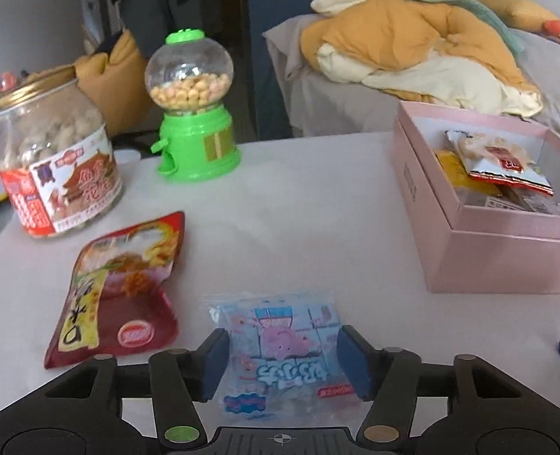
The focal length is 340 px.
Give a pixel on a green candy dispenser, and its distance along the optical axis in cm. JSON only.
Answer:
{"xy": [192, 106], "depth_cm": 29.4}

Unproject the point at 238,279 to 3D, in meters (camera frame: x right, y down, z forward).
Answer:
(-0.027, 0.034, 0.217)

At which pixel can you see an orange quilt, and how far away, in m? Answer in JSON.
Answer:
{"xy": [415, 47], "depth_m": 0.758}

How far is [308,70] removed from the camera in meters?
1.098

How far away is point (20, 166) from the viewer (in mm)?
216

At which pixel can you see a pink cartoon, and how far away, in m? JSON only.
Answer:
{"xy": [286, 354], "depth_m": 0.137}

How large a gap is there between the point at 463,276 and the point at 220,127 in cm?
25.0

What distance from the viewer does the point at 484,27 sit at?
71.6 centimetres

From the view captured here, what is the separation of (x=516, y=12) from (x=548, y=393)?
3.725 ft

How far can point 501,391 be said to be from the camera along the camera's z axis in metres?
0.067

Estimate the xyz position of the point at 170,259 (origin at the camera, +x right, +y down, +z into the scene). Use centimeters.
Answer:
(-7.2, 2.0, 21.4)

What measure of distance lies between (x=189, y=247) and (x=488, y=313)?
21.5 centimetres

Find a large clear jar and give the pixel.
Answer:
(54,169)

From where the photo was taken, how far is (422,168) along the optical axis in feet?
0.754

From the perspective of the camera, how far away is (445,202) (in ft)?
0.606

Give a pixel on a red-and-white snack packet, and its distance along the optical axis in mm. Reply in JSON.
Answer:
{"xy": [501, 164], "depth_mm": 239}

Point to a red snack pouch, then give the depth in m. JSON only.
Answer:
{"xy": [122, 291], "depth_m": 0.188}

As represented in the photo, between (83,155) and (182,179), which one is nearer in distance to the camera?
(83,155)

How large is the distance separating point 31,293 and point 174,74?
0.223 metres

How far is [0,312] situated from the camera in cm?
19.2

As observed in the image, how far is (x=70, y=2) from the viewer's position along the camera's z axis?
3.059 metres

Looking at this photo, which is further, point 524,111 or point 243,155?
point 524,111

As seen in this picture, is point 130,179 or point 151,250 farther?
point 130,179
